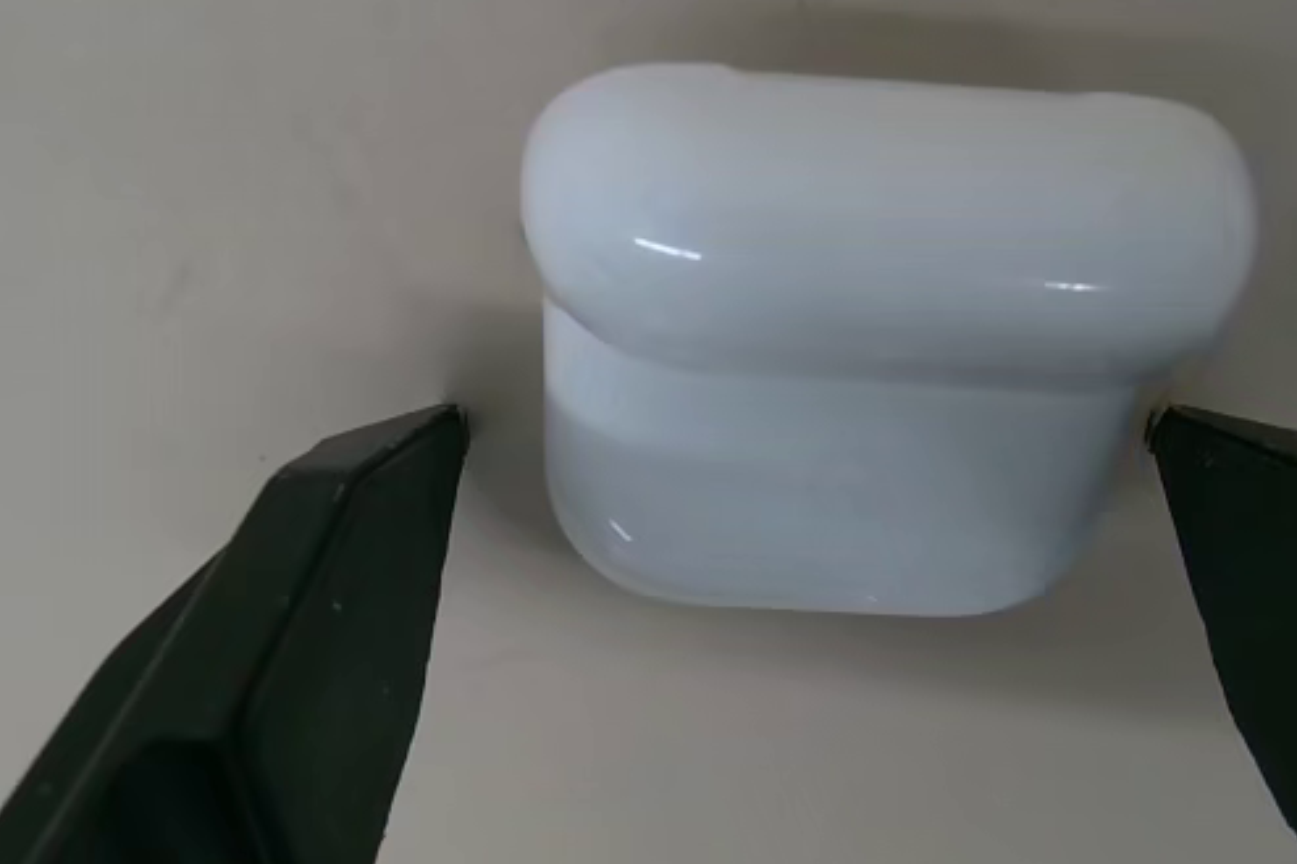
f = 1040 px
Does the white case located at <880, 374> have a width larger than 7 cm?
no
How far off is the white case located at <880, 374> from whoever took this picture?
approx. 0.07 m
